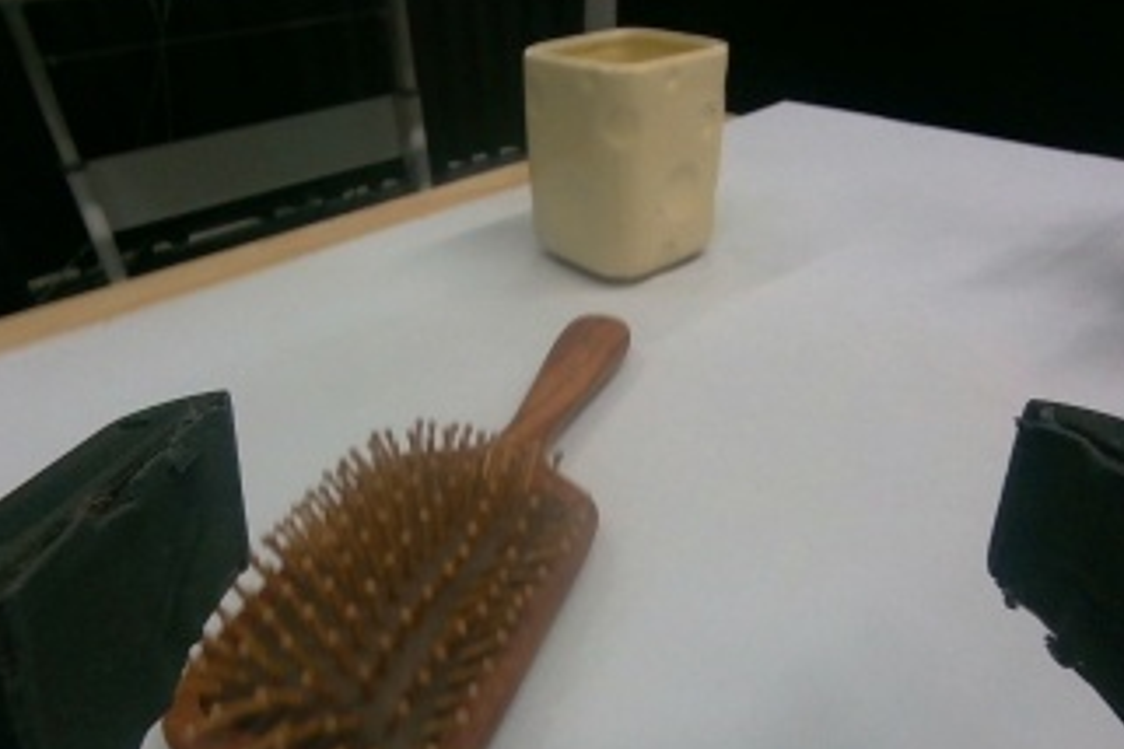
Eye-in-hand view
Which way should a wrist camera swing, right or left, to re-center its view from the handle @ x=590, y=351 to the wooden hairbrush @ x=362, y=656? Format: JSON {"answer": "left"}
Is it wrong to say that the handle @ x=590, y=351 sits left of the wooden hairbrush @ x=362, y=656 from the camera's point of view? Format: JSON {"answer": "yes"}
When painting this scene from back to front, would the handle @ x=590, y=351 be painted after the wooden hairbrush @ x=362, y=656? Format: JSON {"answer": "no"}
